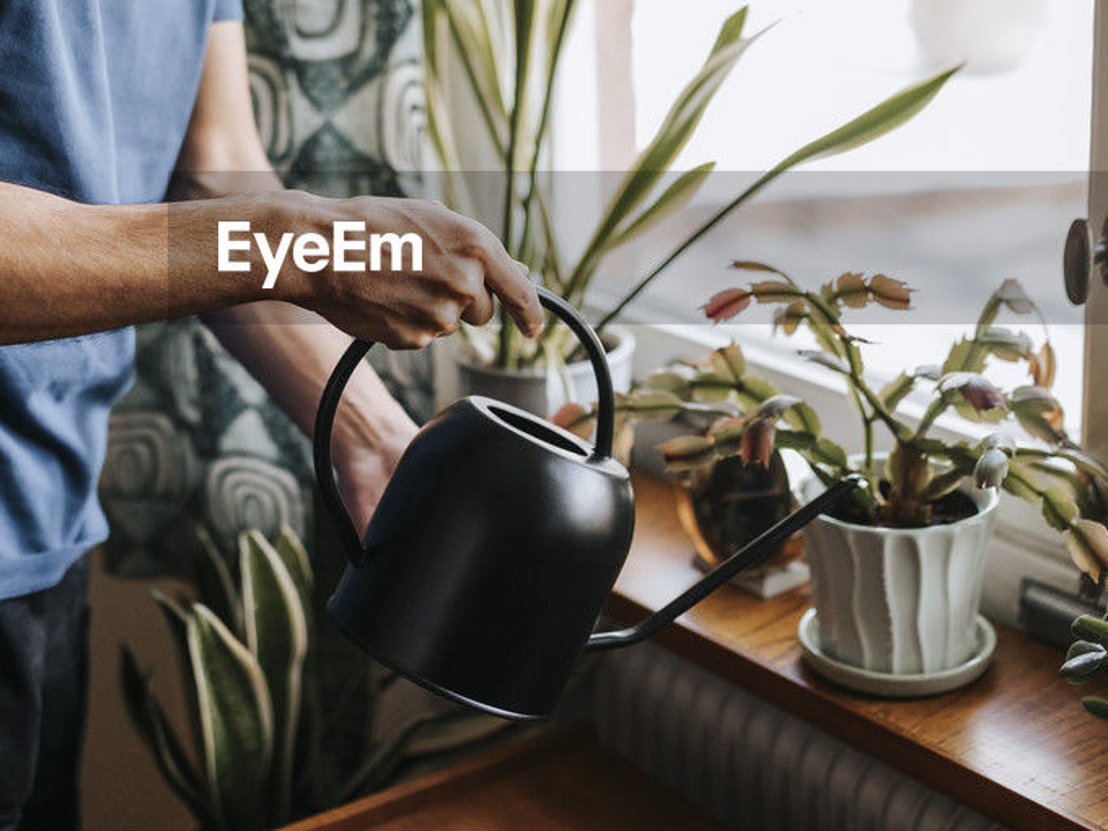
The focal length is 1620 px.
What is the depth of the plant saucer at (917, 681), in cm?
131.1
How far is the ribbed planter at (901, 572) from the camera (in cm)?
128.1
